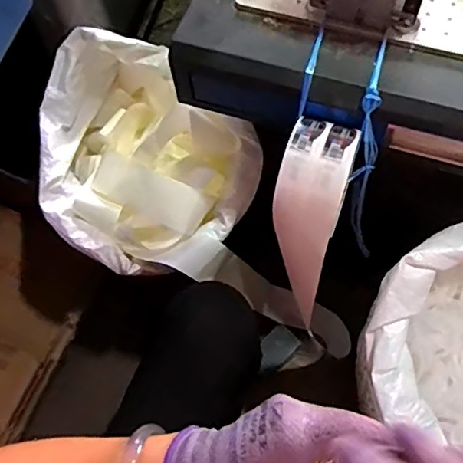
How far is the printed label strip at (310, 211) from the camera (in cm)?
61.8
